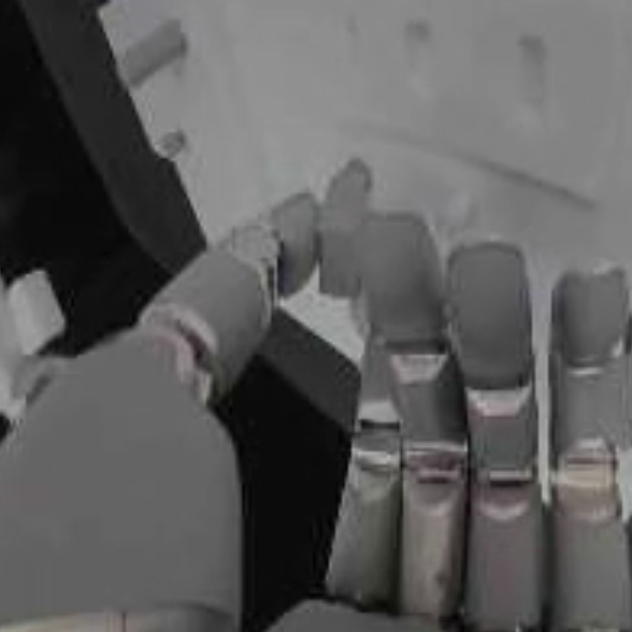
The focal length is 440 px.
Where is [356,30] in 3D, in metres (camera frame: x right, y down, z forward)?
(0.014, -0.080, 0.142)

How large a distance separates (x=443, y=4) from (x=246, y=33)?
106 mm

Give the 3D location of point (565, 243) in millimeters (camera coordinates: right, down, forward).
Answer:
(83, -20, 133)

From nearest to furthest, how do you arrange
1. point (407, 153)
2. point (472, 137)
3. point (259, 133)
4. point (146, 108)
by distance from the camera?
point (472, 137)
point (407, 153)
point (259, 133)
point (146, 108)

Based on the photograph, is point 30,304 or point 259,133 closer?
point 259,133

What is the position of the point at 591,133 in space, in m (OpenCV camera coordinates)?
(0.073, -0.040, 0.101)

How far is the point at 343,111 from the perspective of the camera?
174 mm

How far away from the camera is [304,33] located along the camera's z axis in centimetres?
16.3

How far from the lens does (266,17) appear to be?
173 millimetres

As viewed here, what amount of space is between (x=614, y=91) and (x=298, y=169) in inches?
6.32

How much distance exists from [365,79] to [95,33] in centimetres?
30.2

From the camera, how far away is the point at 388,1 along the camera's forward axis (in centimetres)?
12.6

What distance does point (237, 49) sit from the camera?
199 mm

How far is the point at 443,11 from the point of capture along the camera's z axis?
0.373ft

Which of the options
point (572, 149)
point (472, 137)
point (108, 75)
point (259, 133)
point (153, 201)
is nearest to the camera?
point (572, 149)

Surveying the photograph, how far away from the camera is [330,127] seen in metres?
0.189

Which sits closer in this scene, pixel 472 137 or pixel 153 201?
pixel 472 137

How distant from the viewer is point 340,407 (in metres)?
0.393

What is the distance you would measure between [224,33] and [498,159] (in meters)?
0.138

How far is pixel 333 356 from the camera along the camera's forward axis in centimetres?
34.3

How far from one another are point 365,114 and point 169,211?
0.330 meters

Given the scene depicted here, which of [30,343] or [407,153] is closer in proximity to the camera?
[407,153]

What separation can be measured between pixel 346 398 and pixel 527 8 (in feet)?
0.996
